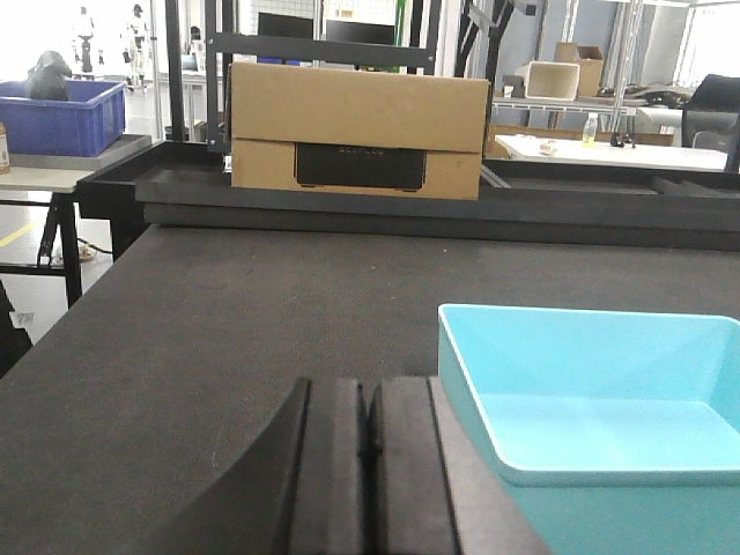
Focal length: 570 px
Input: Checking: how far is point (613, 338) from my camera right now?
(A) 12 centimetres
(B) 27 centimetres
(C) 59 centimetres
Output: C
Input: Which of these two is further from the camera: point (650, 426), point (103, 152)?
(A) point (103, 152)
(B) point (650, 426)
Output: A
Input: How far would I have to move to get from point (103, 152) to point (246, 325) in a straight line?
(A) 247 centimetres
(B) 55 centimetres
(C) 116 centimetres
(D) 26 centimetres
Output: C
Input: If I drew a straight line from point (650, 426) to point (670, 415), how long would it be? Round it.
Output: 4 centimetres
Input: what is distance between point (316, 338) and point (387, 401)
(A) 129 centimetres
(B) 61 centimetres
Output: B
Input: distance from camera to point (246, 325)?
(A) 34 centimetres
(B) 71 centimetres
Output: B
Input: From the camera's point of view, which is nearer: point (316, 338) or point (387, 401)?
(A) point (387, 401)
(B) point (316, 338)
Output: A
